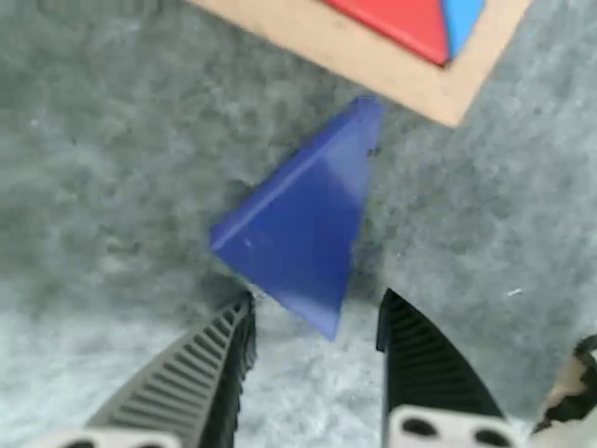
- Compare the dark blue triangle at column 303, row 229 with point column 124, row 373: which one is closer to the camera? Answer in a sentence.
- For the dark blue triangle at column 303, row 229 versus point column 124, row 373, closer to the camera is the dark blue triangle at column 303, row 229.
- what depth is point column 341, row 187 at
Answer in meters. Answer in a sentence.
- Measured from the camera, point column 341, row 187 is 0.104 m away.
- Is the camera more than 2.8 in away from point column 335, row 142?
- Yes.
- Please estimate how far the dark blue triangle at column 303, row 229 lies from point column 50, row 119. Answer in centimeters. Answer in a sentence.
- The distance separating the dark blue triangle at column 303, row 229 and point column 50, row 119 is roughly 5.9 cm.
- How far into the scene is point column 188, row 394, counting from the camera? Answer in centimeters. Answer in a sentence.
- The distance from the camera to point column 188, row 394 is 8.1 cm.
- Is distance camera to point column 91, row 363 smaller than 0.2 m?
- Yes.
